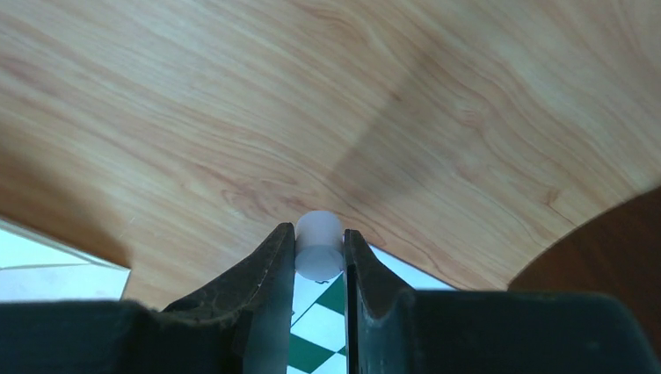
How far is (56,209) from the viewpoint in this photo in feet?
0.66

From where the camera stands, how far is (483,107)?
0.14 meters

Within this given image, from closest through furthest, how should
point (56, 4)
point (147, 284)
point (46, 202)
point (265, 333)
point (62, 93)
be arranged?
1. point (265, 333)
2. point (56, 4)
3. point (62, 93)
4. point (46, 202)
5. point (147, 284)

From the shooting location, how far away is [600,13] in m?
0.12

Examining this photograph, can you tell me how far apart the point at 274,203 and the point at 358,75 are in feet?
0.24

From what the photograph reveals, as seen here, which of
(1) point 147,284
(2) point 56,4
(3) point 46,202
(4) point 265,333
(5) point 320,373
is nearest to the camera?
(4) point 265,333

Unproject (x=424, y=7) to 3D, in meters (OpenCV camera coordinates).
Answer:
(0.031, -0.060, 0.124)

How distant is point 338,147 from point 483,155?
0.196ft

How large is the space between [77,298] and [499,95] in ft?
0.91

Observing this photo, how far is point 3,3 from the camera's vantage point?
5.47 inches

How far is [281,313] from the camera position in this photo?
113 millimetres

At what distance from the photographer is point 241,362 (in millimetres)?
67

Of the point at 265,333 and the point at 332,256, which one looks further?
the point at 332,256

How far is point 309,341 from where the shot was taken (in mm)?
245

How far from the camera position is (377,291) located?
0.266 feet

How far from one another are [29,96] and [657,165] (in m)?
0.26

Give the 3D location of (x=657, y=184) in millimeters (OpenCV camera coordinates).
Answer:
(135, -1, 153)

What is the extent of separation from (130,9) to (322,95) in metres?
0.07

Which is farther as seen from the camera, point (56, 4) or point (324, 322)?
point (324, 322)

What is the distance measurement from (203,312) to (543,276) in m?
0.17

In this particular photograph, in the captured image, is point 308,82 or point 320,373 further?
point 320,373

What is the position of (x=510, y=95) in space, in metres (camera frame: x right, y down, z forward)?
(0.066, -0.034, 0.138)

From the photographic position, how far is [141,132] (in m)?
0.17
